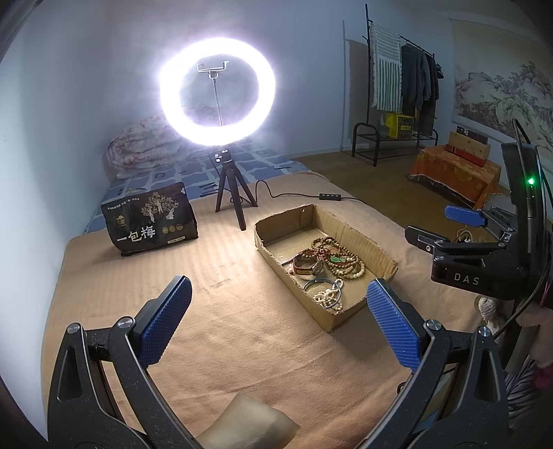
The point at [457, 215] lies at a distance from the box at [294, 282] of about 24.8 cm.
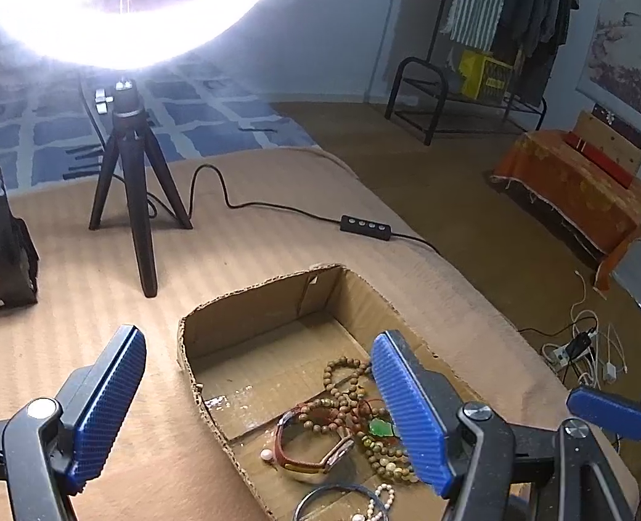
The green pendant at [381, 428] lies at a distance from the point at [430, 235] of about 97.1 cm.
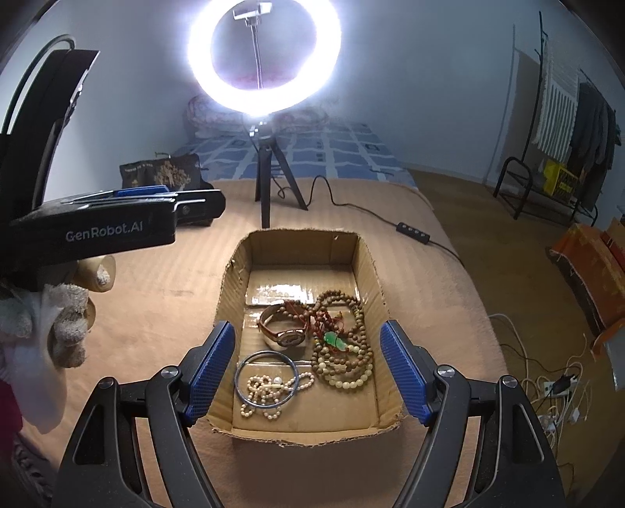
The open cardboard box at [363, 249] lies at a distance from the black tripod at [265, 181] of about 21.9 cm.
